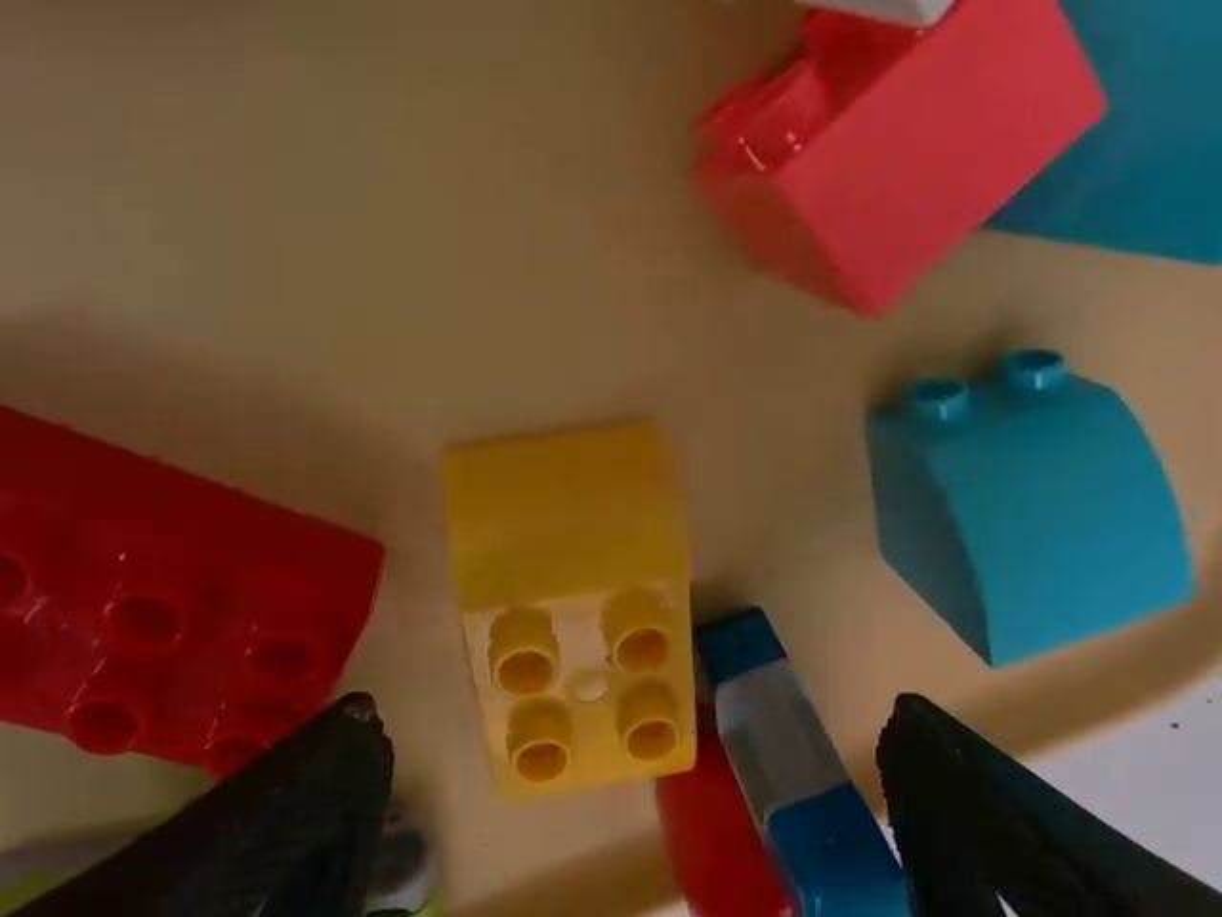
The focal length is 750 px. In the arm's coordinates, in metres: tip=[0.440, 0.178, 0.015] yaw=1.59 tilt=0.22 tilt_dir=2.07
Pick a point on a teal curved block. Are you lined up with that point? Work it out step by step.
Teal curved block: at (1032, 507)
Going straight down, the gripper lands at: (615, 684)
Error right in the picture ≈ 0.058 m
Error up in the picture ≈ 0.023 m
Picture right, in the arm's axes = (cos(yaw), sin(yaw)) = (cos(1.59), sin(1.59)) = (-0.019, 1.000)
Picture up, in the arm's axes = (-sin(yaw), cos(yaw)) = (-1.000, -0.019)
Move = error right × picture right + error up × picture up = 0.058 × (-0.019, 1.000) + 0.023 × (-1.000, -0.019) = (-0.024, 0.058) m
Target = tip + move = (0.440, 0.178) + (-0.024, 0.058) = (0.416, 0.236) m
Distance to move = √((-0.024)² + 0.058²) = 0.063 m
Lined up (within 0.02 m)? 0.063 ≥ 0.02, so no
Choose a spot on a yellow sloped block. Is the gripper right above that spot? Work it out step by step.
Yellow sloped block: at (571, 600)
Going straight down, the gripper lands at: (615, 684)
Error right in the picture ≈ -0.007 m
Error up in the picture ≈ 0.014 m
Picture right, in the arm's axes = (cos(yaw), sin(yaw)) = (cos(1.59), sin(1.59)) = (-0.019, 1.000)
Picture up, in the arm's axes = (-sin(yaw), cos(yaw)) = (-1.000, -0.019)
Move = error right × picture right + error up × picture up = -0.007 × (-0.019, 1.000) + 0.014 × (-1.000, -0.019) = (-0.014, -0.007) m
Target = tip + move = (0.440, 0.178) + (-0.014, -0.007) = (0.426, 0.171) m
Distance to move = √((-0.014)² + (-0.007)²) = 0.016 m
Lined up (within 0.02 m)? 0.016 < 0.02, so yes
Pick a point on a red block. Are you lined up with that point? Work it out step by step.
Red block: at (172, 593)
Going straight down, the gripper lands at: (615, 684)
Error right in the picture ≈ -0.056 m
Error up in the picture ≈ 0.018 m
Picture right, in the arm's axes = (cos(yaw), sin(yaw)) = (cos(1.59), sin(1.59)) = (-0.019, 1.000)
Picture up, in the arm's axes = (-sin(yaw), cos(yaw)) = (-1.000, -0.019)
Move = error right × picture right + error up × picture up = -0.056 × (-0.019, 1.000) + 0.018 × (-1.000, -0.019) = (-0.017, -0.056) m
Target = tip + move = (0.440, 0.178) + (-0.017, -0.056) = (0.423, 0.122) m
Distance to move = √((-0.017)² + (-0.056)²) = 0.059 m
Lined up (within 0.02 m)? 0.059 ≥ 0.02, so no
